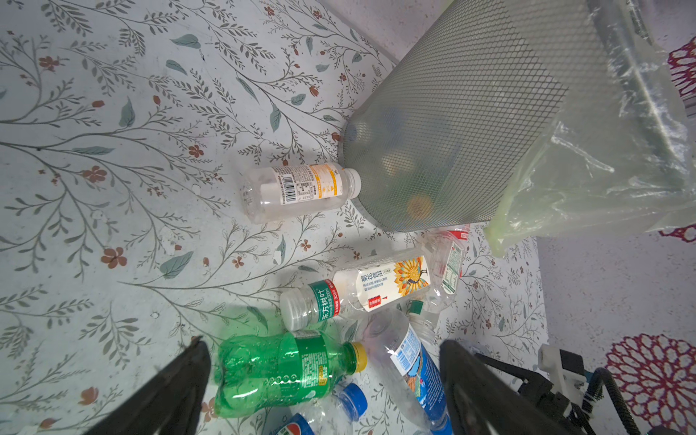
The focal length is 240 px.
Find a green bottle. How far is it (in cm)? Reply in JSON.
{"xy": [282, 372], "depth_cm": 22.3}
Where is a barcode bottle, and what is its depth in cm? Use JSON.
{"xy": [297, 190], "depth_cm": 26.7}
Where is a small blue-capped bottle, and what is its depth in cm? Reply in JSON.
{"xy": [313, 418], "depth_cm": 28.4}
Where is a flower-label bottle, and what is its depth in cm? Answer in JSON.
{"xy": [372, 290], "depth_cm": 28.4}
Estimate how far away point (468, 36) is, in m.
0.199
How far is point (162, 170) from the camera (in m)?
0.257
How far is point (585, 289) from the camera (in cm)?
60.6
